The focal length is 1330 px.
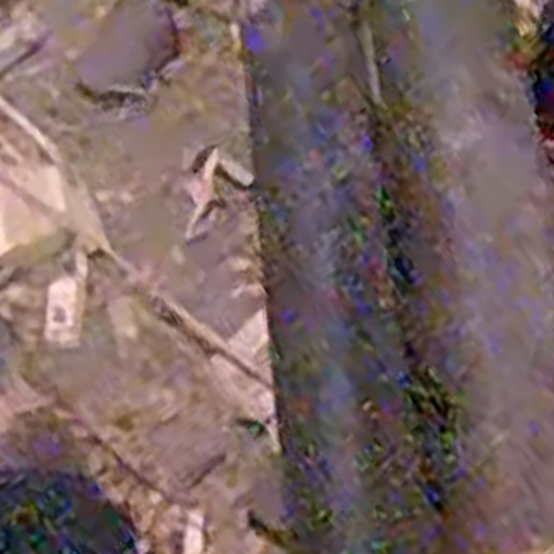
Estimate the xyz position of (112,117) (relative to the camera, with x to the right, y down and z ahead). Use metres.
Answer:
(-0.090, -0.088, 0.732)

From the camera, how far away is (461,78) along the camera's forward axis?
0.661 m

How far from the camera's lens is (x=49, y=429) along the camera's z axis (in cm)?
66.2

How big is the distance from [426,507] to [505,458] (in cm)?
4.3

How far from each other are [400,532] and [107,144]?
26.5cm

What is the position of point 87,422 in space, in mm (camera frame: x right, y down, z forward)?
(-93, 71, 657)

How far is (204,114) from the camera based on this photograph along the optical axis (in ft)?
2.399

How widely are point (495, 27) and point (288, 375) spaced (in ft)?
0.670

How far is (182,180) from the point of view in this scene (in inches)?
28.22

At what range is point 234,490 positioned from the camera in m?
0.634

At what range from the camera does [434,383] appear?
2.079 feet

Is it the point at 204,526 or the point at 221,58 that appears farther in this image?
the point at 221,58

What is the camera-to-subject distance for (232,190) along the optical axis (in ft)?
2.324

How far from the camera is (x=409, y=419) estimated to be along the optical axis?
24.74 inches

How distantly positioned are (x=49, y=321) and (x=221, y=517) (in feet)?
0.458

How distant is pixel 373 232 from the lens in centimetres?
66.5

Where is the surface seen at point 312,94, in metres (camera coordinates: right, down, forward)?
(0.019, -0.099, 0.712)

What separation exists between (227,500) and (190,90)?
23.5cm

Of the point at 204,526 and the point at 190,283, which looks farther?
the point at 190,283

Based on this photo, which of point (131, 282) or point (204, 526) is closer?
point (204, 526)

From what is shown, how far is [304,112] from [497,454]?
0.213 meters
